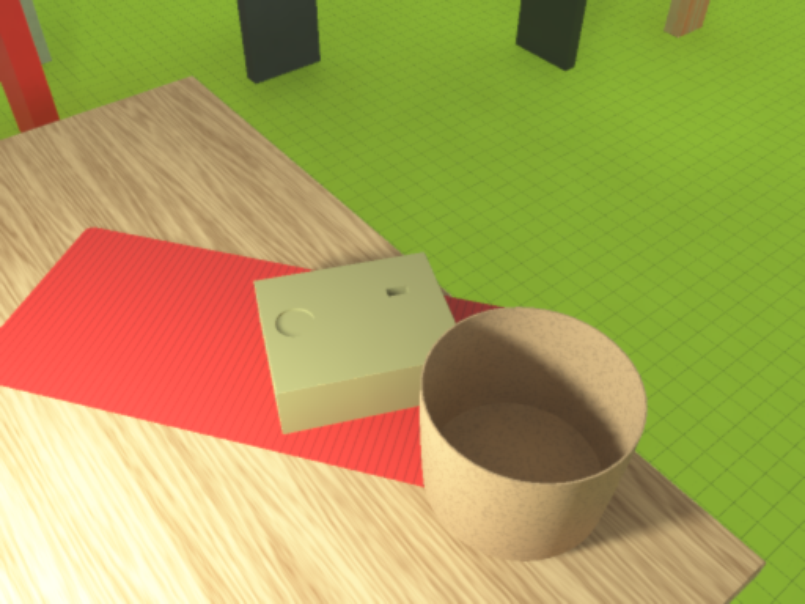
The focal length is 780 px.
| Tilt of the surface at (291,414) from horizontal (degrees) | 90 |
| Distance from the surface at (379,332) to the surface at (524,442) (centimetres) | 19.4 |
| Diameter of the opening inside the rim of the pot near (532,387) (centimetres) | 19.9 |
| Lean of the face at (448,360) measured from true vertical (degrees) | 2 |
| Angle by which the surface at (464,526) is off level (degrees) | 86 |
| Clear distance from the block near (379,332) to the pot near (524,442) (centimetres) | 1.3 |
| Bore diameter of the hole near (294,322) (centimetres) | 4.3 |
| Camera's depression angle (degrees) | 45 |
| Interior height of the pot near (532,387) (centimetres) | 14.3 |
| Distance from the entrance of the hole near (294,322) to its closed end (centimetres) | 0.3 |
